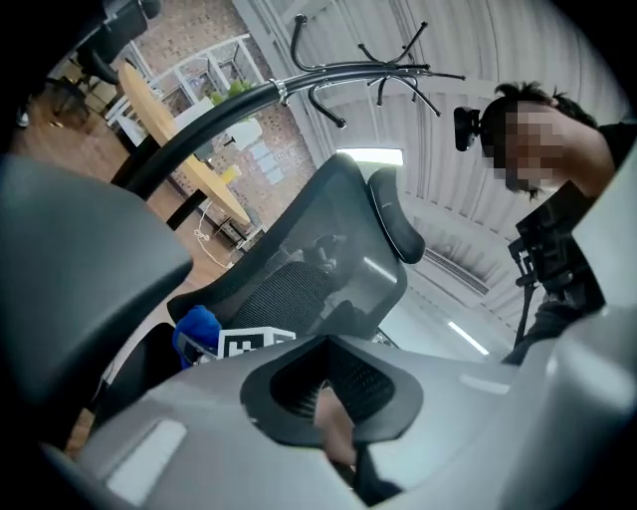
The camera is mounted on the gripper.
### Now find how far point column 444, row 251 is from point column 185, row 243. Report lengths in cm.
374.2 cm

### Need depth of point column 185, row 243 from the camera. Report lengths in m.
1.164 m

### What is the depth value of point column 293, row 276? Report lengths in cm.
27.2 cm

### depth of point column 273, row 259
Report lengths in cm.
24.5 cm

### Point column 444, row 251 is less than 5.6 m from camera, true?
yes

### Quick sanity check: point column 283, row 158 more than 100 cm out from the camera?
yes

